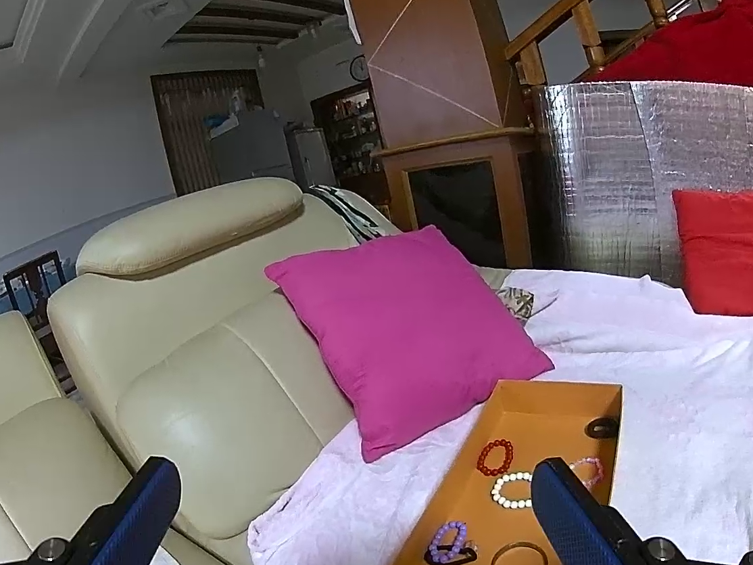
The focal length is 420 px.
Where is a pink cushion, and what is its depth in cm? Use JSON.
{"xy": [414, 336], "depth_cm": 65.0}
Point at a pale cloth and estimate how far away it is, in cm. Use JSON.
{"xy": [692, 480], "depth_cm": 37.4}
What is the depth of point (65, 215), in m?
3.06
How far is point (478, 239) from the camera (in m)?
1.15
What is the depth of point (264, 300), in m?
0.75
